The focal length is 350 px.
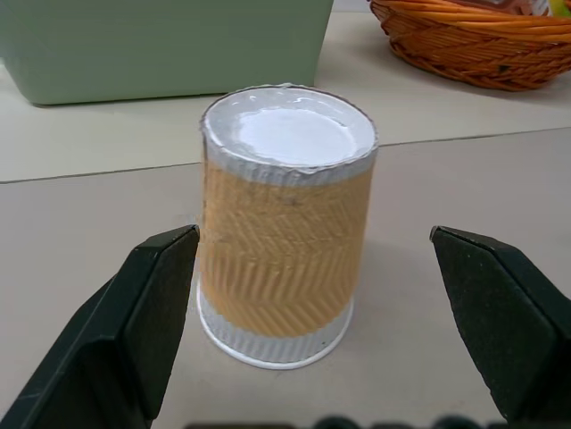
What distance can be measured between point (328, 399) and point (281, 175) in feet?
0.270

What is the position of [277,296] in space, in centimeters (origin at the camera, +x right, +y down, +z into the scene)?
(-0.2, 2.5, 11.1)

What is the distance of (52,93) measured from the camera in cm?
26.2

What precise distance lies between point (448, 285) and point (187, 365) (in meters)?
0.093

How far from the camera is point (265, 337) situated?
0.124m

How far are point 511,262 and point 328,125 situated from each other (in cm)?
6.1

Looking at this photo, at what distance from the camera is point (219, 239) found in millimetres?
106

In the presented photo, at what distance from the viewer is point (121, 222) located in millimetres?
179

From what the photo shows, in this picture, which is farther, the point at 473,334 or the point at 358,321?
the point at 358,321

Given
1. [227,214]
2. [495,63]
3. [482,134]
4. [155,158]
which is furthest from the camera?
[495,63]

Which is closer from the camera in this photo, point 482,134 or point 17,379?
point 17,379

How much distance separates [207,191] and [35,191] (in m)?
0.143

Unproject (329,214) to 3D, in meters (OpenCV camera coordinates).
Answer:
(0.013, 0.000, 0.100)

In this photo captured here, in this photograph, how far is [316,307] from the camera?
0.118 meters

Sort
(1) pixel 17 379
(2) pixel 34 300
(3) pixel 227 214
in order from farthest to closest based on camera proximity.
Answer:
(2) pixel 34 300, (1) pixel 17 379, (3) pixel 227 214

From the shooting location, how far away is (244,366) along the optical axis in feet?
0.420

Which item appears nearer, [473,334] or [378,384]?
[473,334]

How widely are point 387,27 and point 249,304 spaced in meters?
0.374

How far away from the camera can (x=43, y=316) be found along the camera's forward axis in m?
0.138

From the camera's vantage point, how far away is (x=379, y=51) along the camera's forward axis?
1.366ft

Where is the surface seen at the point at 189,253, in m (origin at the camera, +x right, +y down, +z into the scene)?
(-0.027, 0.011, 0.101)

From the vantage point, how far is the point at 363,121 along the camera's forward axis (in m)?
0.110

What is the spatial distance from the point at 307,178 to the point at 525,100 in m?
0.347
